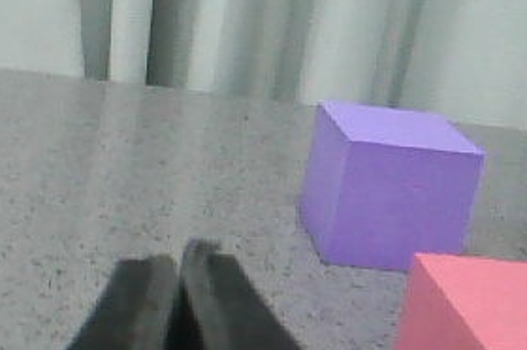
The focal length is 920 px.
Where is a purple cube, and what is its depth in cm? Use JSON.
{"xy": [392, 174], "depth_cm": 40.0}
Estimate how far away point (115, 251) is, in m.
0.397
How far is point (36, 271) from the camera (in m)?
0.368
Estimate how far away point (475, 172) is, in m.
0.402
